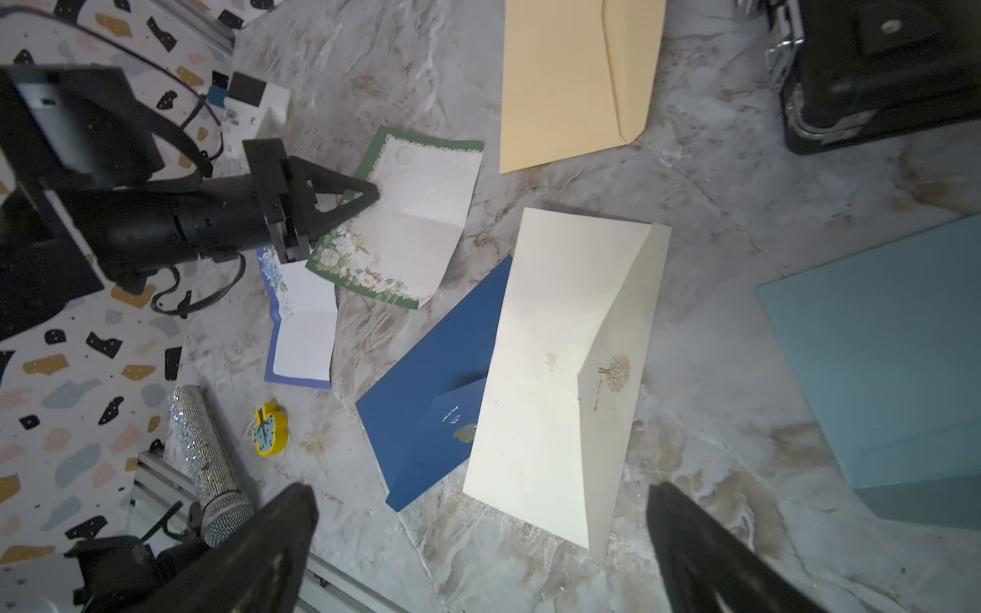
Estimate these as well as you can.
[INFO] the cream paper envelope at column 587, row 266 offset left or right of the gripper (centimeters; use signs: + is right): +7.8
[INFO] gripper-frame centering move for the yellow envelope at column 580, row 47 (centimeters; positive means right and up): [+8.0, +14.0]
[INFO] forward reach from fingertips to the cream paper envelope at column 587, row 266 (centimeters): 18.6
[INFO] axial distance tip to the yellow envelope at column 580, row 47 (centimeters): 29.3
